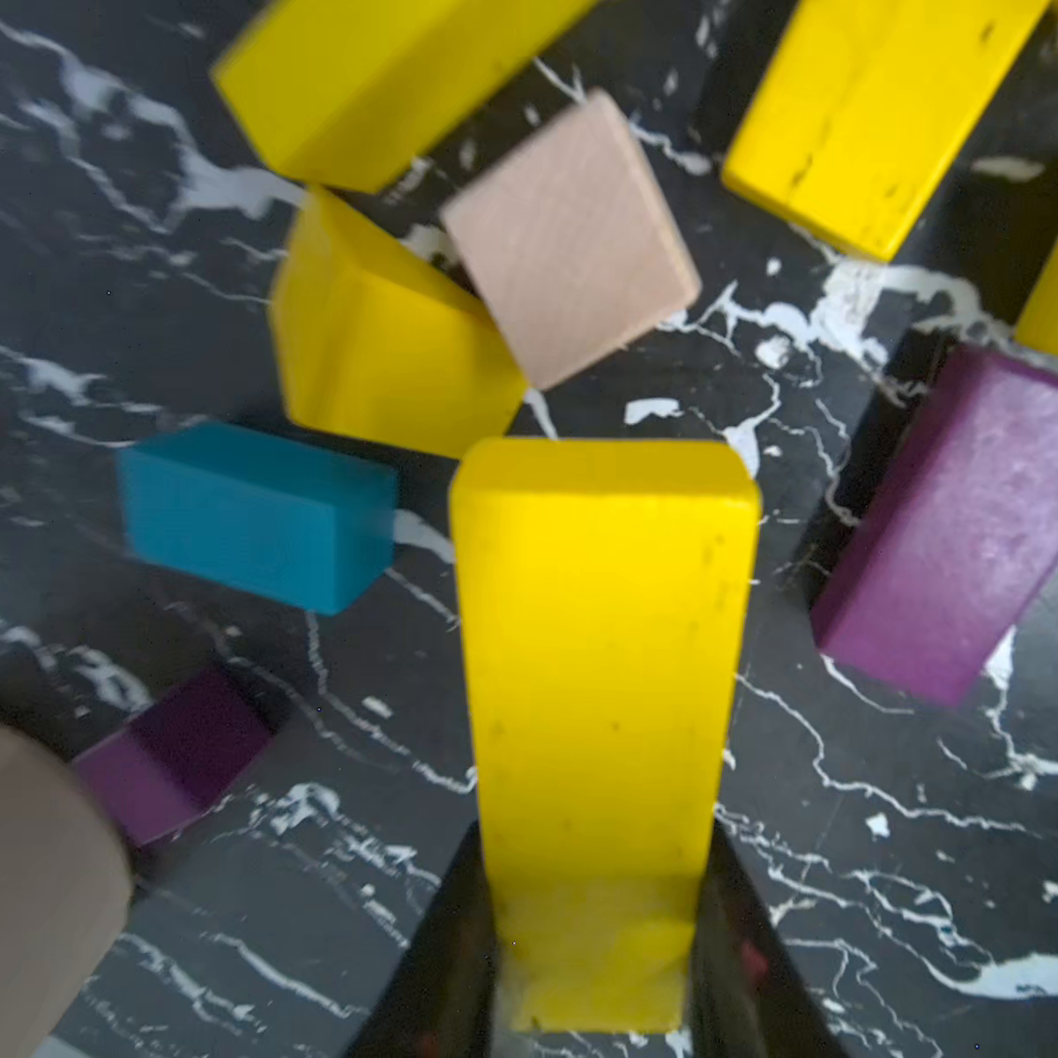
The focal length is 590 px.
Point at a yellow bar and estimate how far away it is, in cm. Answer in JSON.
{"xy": [606, 534], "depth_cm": 6.0}
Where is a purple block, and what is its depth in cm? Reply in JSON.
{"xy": [1017, 450], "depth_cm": 9.6}
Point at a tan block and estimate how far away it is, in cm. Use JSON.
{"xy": [564, 233], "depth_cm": 8.5}
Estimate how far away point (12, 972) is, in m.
0.173
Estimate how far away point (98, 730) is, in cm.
19.7
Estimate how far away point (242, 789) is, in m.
0.192
